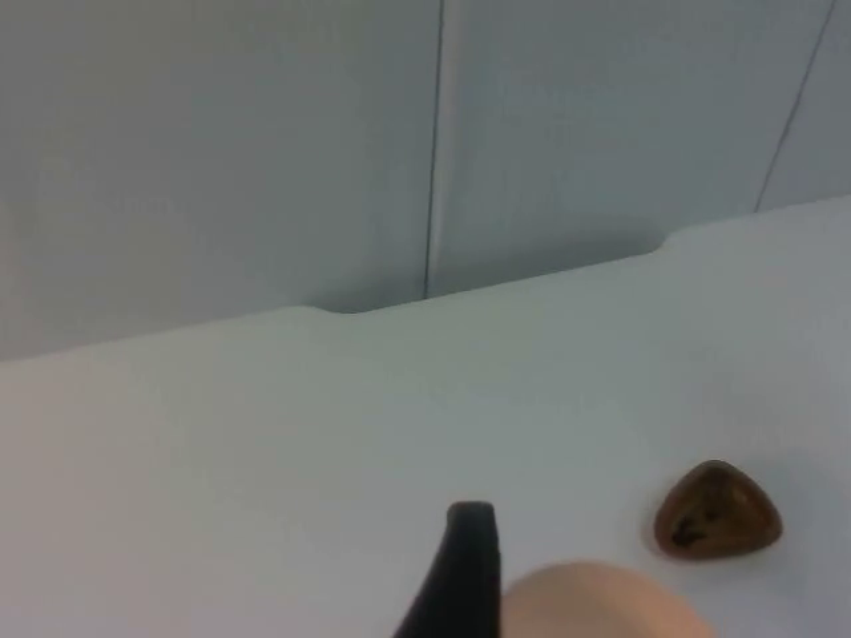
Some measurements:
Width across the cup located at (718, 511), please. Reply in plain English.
The true width of the cup located at (718, 511) is 8.4 centimeters.

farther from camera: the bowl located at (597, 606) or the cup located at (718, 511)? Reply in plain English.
Between the bowl located at (597, 606) and the cup located at (718, 511), the one lying at greater depth is the cup.

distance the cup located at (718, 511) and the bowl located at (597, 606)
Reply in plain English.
Measured in 3D, the distance from the cup located at (718, 511) to the bowl located at (597, 606) is 14.6 centimeters.

